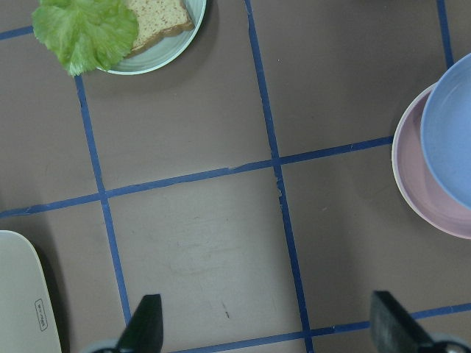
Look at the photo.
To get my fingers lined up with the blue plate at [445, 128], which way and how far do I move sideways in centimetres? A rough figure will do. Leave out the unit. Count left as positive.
-25
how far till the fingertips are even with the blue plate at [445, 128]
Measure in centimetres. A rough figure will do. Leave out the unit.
29
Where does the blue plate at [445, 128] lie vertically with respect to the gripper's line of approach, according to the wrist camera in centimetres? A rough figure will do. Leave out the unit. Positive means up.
9
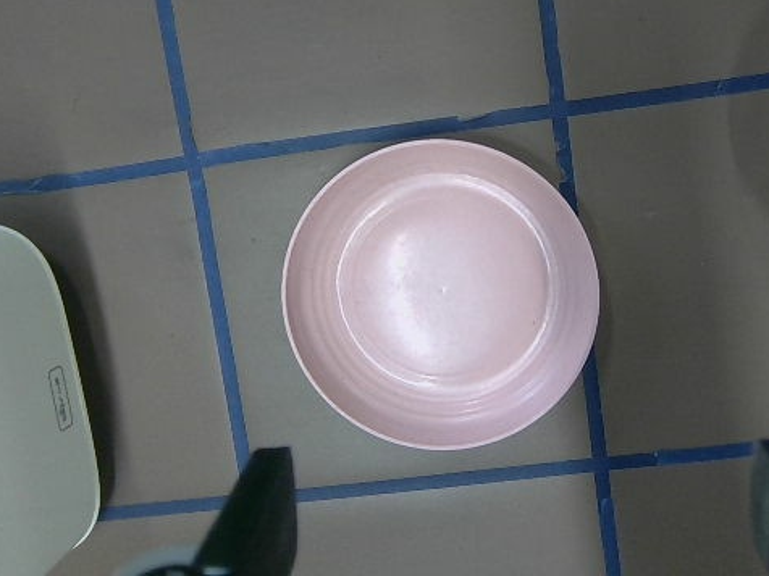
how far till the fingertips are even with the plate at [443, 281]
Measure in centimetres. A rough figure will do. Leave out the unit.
33
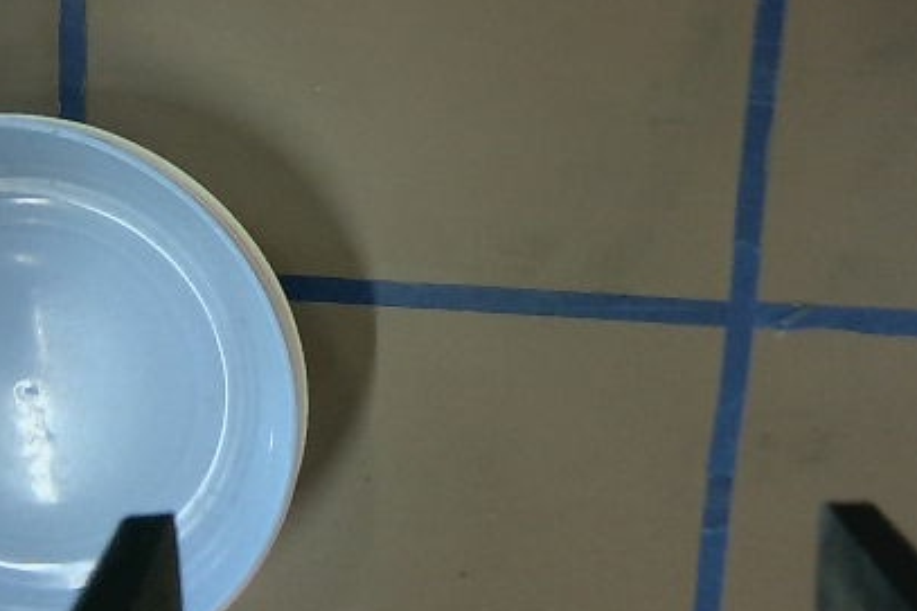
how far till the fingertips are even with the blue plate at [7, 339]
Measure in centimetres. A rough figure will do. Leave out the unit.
24
